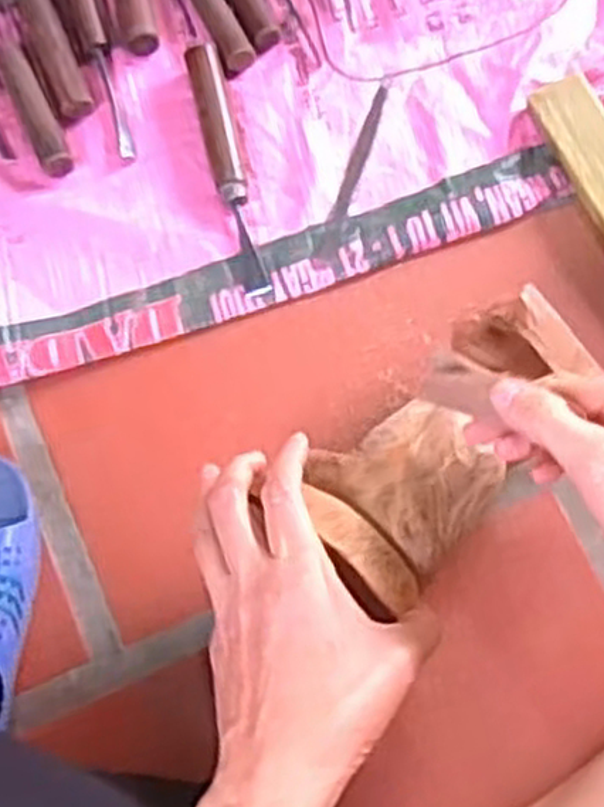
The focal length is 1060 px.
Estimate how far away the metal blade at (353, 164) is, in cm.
65.4
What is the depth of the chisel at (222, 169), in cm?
64.0
